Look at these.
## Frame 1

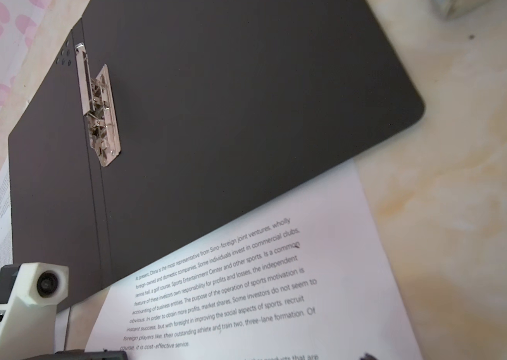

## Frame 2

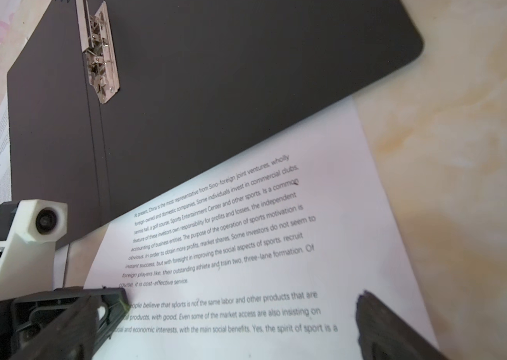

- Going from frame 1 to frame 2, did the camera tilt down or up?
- Down
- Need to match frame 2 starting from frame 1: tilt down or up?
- Down
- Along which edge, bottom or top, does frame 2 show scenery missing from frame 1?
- Bottom
